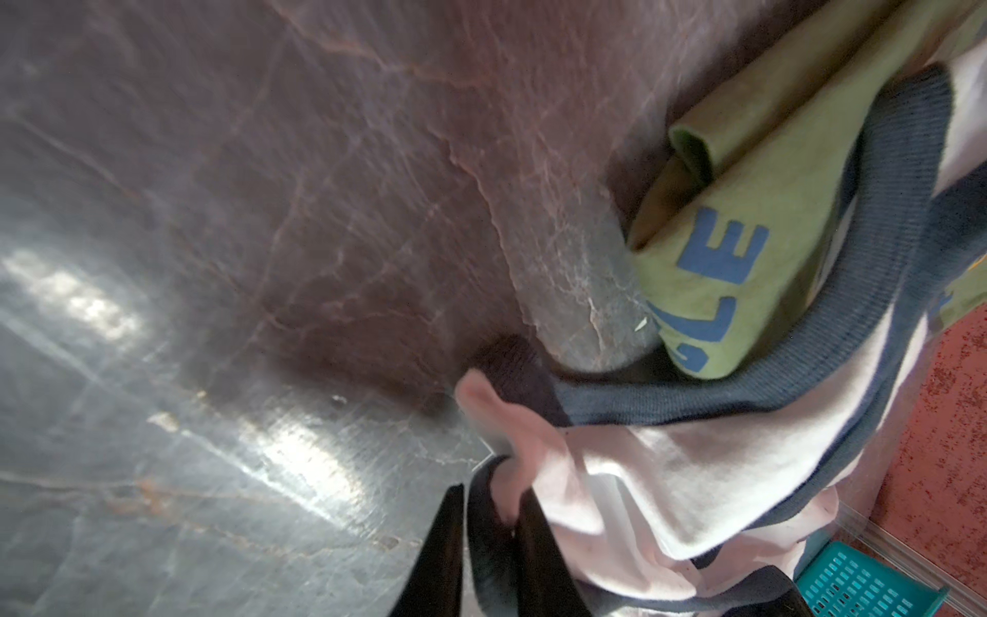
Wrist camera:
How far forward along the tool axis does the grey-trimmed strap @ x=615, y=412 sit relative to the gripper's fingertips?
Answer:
Approximately 3.9 centimetres.
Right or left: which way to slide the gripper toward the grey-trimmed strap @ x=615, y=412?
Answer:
Right, as far as I can tell.
